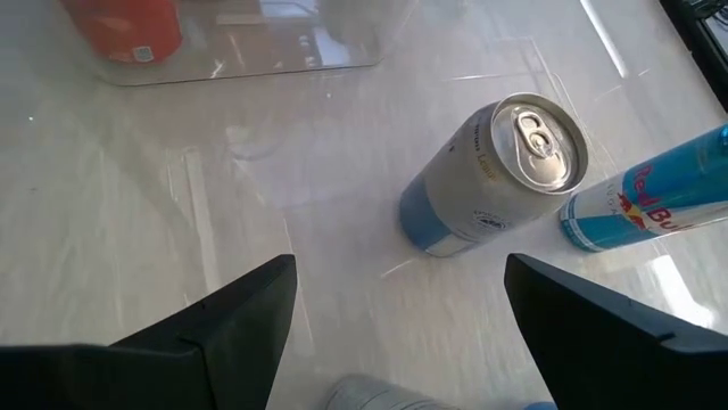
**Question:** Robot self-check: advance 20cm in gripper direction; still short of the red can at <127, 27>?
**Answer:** nope

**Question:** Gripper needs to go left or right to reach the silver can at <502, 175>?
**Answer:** right

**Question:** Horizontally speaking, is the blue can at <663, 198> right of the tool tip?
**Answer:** yep

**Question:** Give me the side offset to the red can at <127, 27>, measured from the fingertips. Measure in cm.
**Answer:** left by 16.2

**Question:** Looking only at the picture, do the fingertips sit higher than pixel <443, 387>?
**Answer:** yep

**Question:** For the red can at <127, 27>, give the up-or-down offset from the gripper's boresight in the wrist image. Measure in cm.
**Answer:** up by 8.0

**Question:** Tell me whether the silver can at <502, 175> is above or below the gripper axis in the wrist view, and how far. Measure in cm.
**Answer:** up by 1.0

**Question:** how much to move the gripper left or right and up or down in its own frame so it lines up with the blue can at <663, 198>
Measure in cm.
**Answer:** right by 17.5 / down by 2.1

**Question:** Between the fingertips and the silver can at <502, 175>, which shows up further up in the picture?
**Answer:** the silver can at <502, 175>

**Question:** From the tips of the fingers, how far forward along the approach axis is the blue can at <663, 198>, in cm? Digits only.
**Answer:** 12.2

